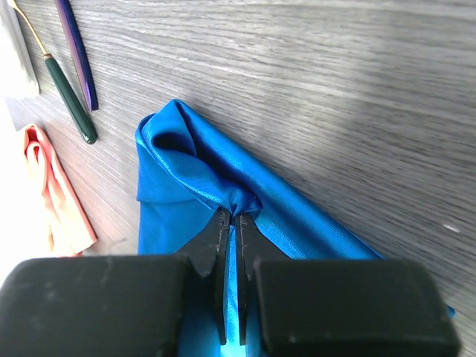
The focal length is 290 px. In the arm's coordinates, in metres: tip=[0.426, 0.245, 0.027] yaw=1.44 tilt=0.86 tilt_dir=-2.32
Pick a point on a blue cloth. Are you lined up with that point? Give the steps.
Blue cloth: pixel (194, 171)
Where the gripper would land, going straight down: (247, 206)
Error right in the image ≈ -0.020 m
Error up in the image ≈ 0.020 m
Image right, in the arm's axes = (cos(yaw), sin(yaw)) = (cos(1.44), sin(1.44)) = (0.130, 0.991)
Image up, in the arm's axes = (-sin(yaw), cos(yaw)) = (-0.991, 0.130)
Move = error right · image right + error up · image up = -0.020 · (0.130, 0.991) + 0.020 · (-0.991, 0.130) = (-0.022, -0.017) m
Target = tip + move = (0.426, 0.245) + (-0.022, -0.017) = (0.404, 0.228) m
Length of the move = √((-0.022)² + (-0.017)²) = 0.028 m
Lined up (within 0.02 m)? 0.028 ≥ 0.02, so no
